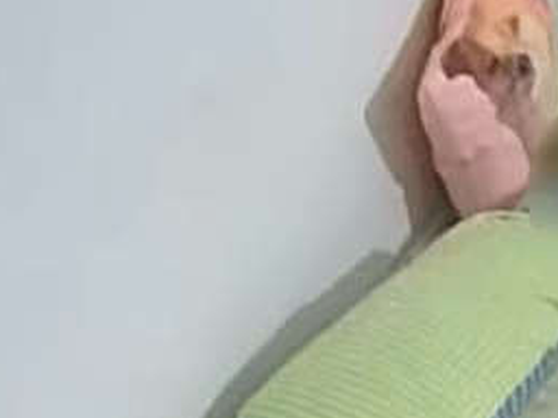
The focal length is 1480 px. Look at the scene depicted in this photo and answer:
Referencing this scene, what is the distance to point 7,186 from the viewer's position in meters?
1.012

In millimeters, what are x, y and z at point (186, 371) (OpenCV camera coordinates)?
(-77, 136, 1237)

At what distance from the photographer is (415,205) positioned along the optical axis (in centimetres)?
153.4

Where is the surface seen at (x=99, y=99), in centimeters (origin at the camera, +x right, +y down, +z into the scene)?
(-13.3, -8.2, 110.9)

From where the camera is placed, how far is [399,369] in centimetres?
118.3

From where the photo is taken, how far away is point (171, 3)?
1.187 meters

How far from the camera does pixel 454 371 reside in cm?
117.9

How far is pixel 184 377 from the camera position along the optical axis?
123.9 cm

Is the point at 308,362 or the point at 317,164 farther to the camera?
the point at 317,164

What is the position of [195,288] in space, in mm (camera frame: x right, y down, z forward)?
(-70, 66, 1235)

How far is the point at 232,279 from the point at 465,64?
1.075 ft

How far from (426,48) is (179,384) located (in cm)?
47.4

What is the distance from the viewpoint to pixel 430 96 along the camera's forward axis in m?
1.406

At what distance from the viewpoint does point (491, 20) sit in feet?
4.826

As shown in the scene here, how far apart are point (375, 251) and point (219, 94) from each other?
315 millimetres

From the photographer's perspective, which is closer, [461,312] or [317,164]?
[461,312]

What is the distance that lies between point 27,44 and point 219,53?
9.80 inches

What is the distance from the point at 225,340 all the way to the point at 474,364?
0.745 ft

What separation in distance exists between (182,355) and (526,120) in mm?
465

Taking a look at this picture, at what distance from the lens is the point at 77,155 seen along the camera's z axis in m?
1.083
